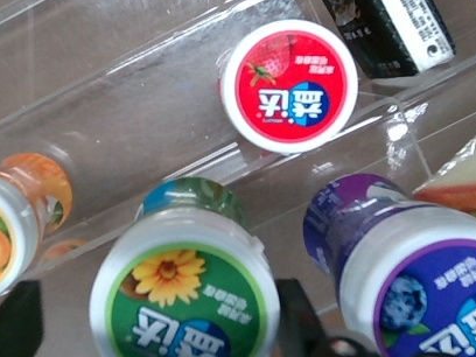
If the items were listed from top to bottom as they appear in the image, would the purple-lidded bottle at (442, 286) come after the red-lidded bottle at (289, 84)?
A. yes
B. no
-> A.
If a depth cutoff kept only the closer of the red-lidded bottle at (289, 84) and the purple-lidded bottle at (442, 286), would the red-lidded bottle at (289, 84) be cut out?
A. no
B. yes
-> B.
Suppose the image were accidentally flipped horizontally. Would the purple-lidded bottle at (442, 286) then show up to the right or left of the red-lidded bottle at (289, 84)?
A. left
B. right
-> A.
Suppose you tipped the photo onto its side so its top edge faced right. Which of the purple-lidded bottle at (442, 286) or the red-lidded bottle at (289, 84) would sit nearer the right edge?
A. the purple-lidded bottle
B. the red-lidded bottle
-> B.
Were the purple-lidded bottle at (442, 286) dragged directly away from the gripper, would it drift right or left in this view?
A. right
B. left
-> A.
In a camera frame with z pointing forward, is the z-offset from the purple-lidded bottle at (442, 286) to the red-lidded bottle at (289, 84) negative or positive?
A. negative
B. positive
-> B.
